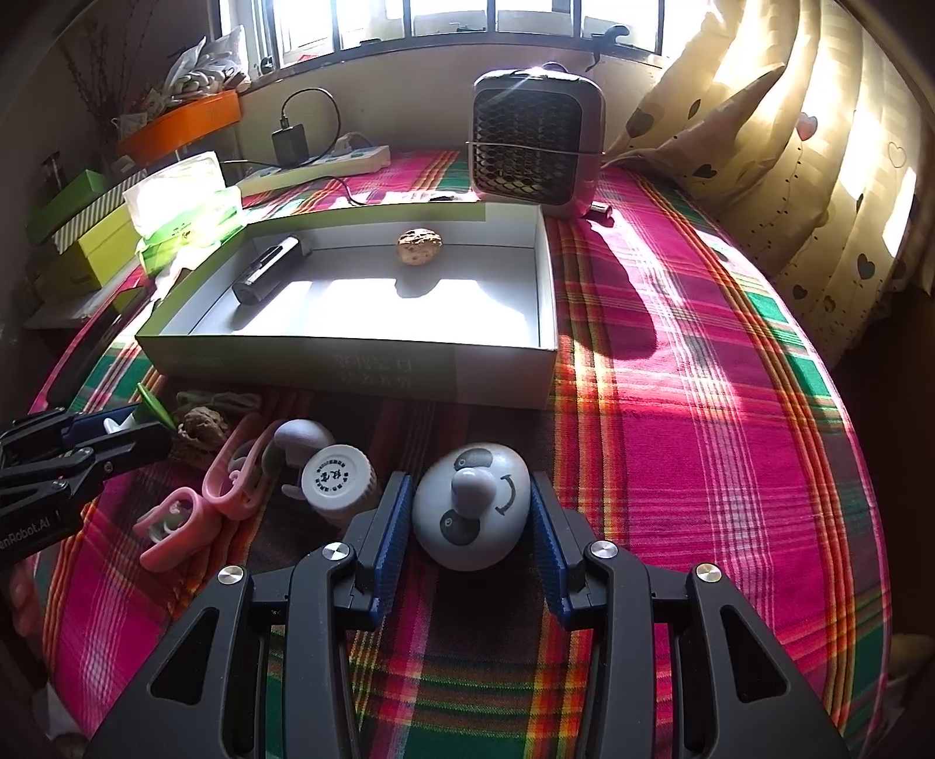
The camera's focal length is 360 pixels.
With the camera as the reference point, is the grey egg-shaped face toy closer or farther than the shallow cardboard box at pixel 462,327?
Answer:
closer
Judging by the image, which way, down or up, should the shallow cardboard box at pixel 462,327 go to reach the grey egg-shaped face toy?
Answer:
down
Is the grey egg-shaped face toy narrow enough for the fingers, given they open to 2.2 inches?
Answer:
yes
